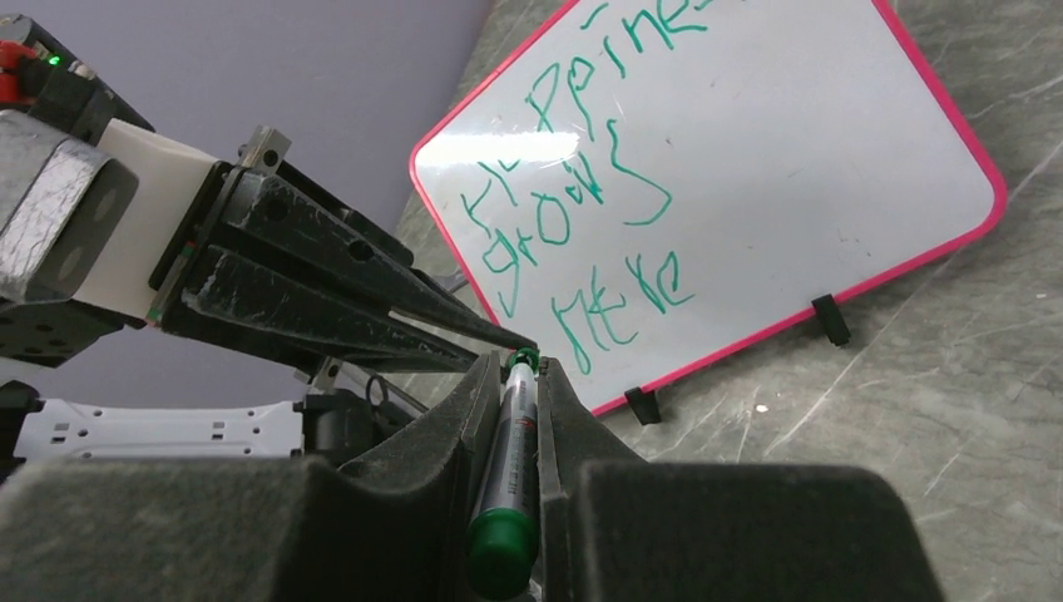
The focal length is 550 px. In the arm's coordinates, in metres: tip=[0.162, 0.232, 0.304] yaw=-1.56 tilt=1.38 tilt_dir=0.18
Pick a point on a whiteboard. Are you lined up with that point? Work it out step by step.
Whiteboard: pixel (710, 162)
Where the gripper would land if lowered straight down: (832, 478)
Offset right in the image: about -0.009 m
Offset up in the image: about 0.197 m
Image right, in the arm's axes = (cos(yaw), sin(yaw)) = (cos(-1.56), sin(-1.56)) = (0.011, -1.000)
Image up, in the arm's axes = (-sin(yaw), cos(yaw)) = (1.000, 0.011)
Move = offset right * image right + offset up * image up = -0.009 * (0.011, -1.000) + 0.197 * (1.000, 0.011) = (0.197, 0.011) m
New position = tip + move = (0.162, 0.232) + (0.197, 0.011) = (0.359, 0.243) m
Distance to move = sqrt(0.197^2 + 0.011^2) = 0.197 m
Lined up (within 0.02 m)? 0.197 >= 0.02, so no
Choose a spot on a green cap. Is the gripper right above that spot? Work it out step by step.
Green cap: pixel (503, 539)
Where the gripper would land if lowered straight down: (832, 478)
Offset right in the image: about 0.042 m, after correcting for the viewing angle (in raw pixels, the point is left of the landing spot)
Offset up in the image: about -0.046 m
Image right, in the arm's axes = (cos(yaw), sin(yaw)) = (cos(-1.56), sin(-1.56)) = (0.011, -1.000)
Image up, in the arm's axes = (-sin(yaw), cos(yaw)) = (1.000, 0.011)
Move = offset right * image right + offset up * image up = 0.042 * (0.011, -1.000) + (-0.046) * (1.000, 0.011) = (-0.046, -0.043) m
New position = tip + move = (0.162, 0.232) + (-0.046, -0.043) = (0.116, 0.189) m
Distance to move = sqrt((-0.046)^2 + (-0.043)^2) = 0.063 m
Lined up (within 0.02 m)? 0.063 >= 0.02, so no
